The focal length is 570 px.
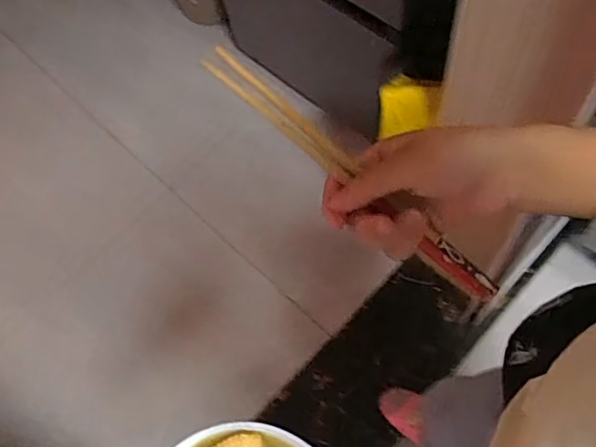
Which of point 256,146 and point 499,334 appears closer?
point 499,334

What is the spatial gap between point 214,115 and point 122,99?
303mm

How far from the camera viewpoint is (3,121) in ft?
5.662

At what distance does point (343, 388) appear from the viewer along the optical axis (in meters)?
1.307

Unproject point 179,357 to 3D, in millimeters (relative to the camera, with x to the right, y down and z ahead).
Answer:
(-293, 330, 1402)

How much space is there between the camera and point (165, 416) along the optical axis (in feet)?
4.403

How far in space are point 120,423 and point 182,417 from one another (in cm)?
15.4

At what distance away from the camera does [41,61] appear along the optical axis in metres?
1.802

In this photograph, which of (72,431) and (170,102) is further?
(170,102)

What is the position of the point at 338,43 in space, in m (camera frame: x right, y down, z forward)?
(0.113, -0.505, 1.591)

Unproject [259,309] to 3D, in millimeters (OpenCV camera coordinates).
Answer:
(-97, 217, 1430)

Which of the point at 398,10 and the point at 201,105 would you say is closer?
the point at 398,10

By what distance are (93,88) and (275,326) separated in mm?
944

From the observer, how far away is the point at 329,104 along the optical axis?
1805 mm

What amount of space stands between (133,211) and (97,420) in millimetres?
546

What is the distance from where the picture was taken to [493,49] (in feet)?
2.207

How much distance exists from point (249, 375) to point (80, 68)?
109.6cm

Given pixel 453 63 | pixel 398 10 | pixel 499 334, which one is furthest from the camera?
pixel 499 334

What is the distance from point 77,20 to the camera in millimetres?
1873

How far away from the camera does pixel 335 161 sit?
1.173 ft

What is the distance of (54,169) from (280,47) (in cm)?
75.0

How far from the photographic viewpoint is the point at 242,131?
65.06 inches

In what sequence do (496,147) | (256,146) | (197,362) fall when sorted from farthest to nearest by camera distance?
(256,146), (197,362), (496,147)
